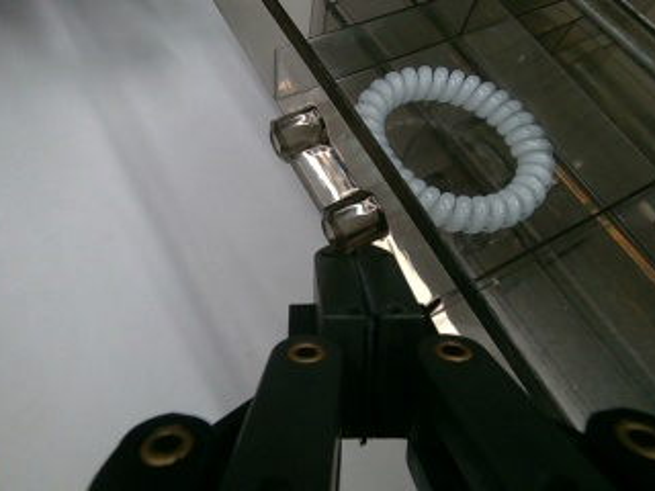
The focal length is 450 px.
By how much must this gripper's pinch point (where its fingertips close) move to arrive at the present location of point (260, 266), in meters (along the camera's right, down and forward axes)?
(-0.032, 0.000, 0.069)

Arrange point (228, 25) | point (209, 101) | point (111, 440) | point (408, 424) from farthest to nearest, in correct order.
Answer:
point (228, 25) > point (209, 101) > point (111, 440) > point (408, 424)

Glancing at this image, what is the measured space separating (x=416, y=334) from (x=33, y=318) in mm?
153

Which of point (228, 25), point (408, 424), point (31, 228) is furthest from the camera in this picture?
point (228, 25)

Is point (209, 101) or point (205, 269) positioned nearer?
point (205, 269)

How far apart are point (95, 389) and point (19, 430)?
2.7 cm

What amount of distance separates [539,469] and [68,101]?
0.751ft

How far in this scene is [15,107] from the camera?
0.197 metres

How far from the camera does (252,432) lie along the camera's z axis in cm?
5.5

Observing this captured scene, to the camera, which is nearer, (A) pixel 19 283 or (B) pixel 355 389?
(B) pixel 355 389

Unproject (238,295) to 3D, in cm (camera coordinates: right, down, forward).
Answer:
(-3.6, 2.0, 17.6)

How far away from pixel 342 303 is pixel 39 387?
0.134 metres

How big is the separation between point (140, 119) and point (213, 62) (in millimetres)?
48

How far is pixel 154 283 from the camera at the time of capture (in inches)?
6.84

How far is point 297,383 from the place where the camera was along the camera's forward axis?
64 millimetres

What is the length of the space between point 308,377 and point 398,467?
0.372 feet

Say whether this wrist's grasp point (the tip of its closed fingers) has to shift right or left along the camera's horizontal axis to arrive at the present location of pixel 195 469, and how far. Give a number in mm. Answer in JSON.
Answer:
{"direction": "left", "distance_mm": 20}

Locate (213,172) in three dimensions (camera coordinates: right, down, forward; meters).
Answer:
(-0.051, -0.032, 0.197)

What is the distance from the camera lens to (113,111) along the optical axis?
0.203 meters

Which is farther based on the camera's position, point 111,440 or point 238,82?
point 238,82

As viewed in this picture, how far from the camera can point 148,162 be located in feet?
0.638

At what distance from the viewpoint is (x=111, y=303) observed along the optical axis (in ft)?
0.553

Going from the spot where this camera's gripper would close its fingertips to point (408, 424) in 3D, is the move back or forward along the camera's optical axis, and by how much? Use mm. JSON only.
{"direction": "back", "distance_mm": 35}

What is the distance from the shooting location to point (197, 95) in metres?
0.212

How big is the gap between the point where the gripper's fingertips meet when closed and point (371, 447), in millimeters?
80

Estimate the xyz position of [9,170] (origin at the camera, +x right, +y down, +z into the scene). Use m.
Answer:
(-0.137, -0.032, 0.185)

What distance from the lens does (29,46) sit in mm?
211
